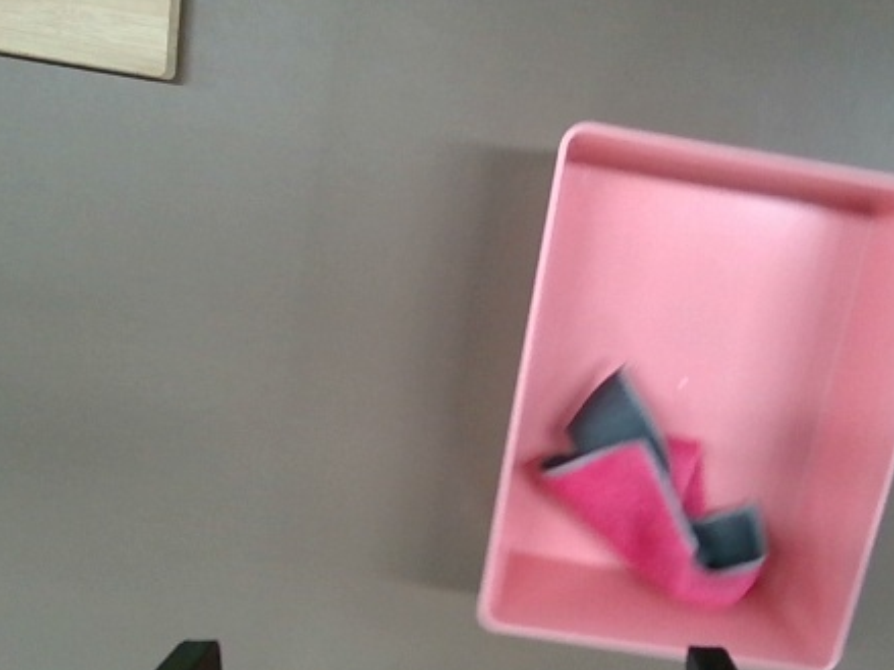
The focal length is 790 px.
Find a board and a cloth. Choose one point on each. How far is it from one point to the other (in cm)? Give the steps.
Board: pixel (82, 9), depth: about 51.4 cm
Cloth: pixel (642, 508), depth: about 55.5 cm
Difference across the image: about 50.2 cm
Depth difference = 55.5 - 51.4 = 4.1 cm
Straight-line distance = sqrt(difference across the image^2 + depth difference^2) = sqrt(50.2^2 + 4.1^2) = 50.4 cm
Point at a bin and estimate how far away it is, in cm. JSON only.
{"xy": [835, 620], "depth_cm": 52.7}
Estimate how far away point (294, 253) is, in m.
0.559
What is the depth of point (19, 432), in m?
0.589
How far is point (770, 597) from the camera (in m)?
0.603
